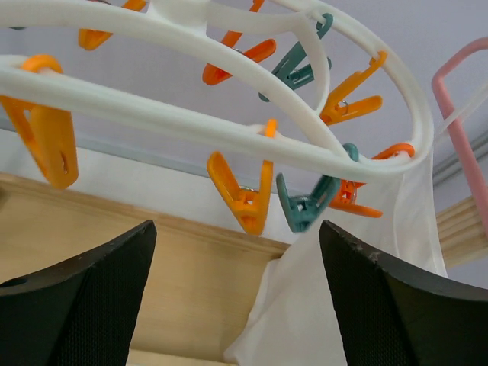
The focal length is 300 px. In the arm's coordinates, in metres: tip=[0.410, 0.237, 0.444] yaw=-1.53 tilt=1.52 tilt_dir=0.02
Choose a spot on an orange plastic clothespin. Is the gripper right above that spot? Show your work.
Orange plastic clothespin: pixel (345, 201)
Going straight down, the gripper lands at: (154, 348)
Error right in the picture ≈ 0.079 m
Error up in the picture ≈ 0.037 m
Picture right, in the arm's axes = (cos(yaw), sin(yaw)) = (cos(-1.53), sin(-1.53)) = (0.041, -0.999)
Picture up, in the arm's axes = (-sin(yaw), cos(yaw)) = (0.999, 0.041)
Move = error right * picture right + error up * picture up = 0.079 * (0.041, -0.999) + 0.037 * (0.999, 0.041) = (0.040, -0.077) m
New position = tip + move = (0.410, 0.237) + (0.040, -0.077) = (0.450, 0.160) m
Length of the move = sqrt(0.040^2 + (-0.077)^2) = 0.087 m
Lined up (within 0.02 m)? 0.087 >= 0.02, so no
